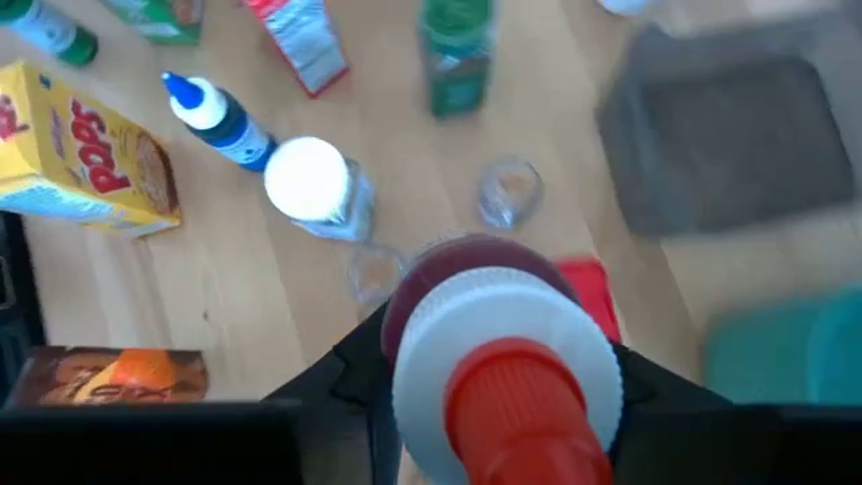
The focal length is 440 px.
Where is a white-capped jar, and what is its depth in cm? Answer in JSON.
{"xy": [313, 182], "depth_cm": 23.3}
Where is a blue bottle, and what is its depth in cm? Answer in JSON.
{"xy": [221, 120], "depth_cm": 26.8}
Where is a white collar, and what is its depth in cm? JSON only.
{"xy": [445, 336], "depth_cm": 5.3}
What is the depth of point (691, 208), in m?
0.334
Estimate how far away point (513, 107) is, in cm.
34.9
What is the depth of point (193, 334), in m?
0.334
